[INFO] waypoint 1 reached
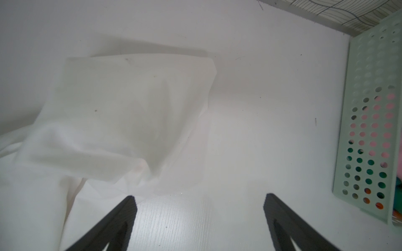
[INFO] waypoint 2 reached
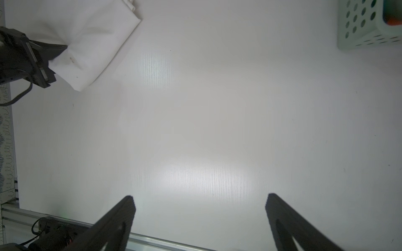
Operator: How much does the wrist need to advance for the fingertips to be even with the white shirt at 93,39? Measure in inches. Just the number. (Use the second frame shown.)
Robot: 13.5
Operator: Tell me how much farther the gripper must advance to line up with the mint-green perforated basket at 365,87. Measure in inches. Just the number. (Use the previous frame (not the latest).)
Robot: 7.9
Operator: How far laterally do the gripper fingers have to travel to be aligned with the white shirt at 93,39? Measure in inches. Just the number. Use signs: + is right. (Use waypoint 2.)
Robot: -10.6
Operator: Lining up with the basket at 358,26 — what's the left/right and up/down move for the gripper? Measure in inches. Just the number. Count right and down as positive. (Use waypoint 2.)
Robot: (9.0, -4.5)
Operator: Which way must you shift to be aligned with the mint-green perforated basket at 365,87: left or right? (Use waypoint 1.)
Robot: right
